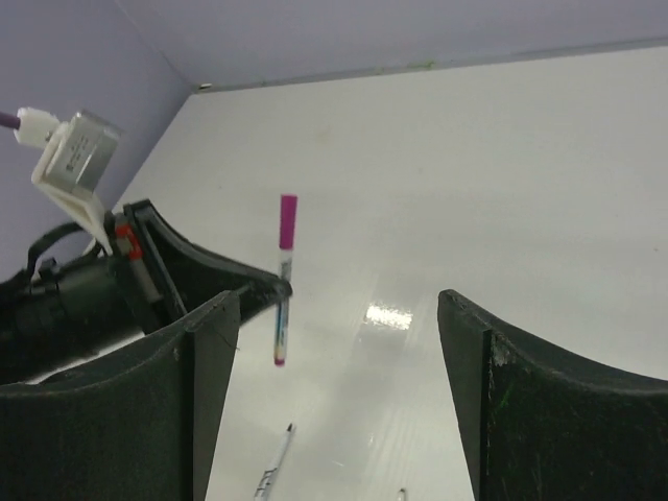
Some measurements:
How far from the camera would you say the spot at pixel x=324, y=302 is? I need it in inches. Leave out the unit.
17.1
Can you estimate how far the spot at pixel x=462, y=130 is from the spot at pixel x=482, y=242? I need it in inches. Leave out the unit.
6.3
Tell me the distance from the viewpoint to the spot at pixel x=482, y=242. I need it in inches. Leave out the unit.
15.6
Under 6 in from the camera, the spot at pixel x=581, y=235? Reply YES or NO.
NO
